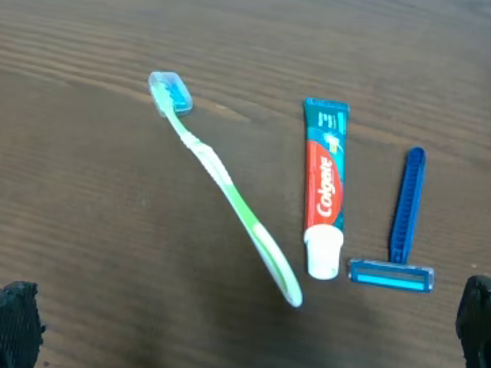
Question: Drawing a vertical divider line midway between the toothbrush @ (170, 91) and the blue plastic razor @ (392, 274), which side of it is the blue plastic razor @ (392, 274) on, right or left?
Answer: right

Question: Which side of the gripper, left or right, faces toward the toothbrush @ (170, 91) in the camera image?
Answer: left

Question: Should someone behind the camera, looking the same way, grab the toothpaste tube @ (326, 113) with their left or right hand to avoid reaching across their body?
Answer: right

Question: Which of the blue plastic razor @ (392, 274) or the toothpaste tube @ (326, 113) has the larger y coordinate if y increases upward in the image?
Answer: the toothpaste tube

